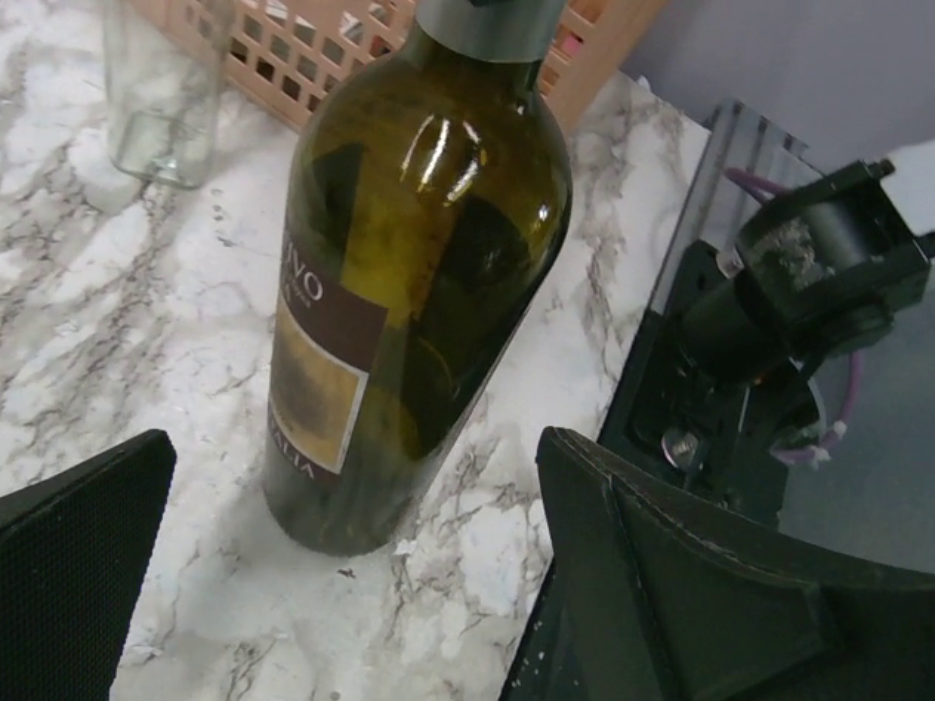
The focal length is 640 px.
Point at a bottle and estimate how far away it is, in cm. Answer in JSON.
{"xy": [428, 192], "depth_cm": 13.7}
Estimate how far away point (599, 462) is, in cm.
11.8
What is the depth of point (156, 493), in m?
0.14
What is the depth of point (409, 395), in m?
0.18
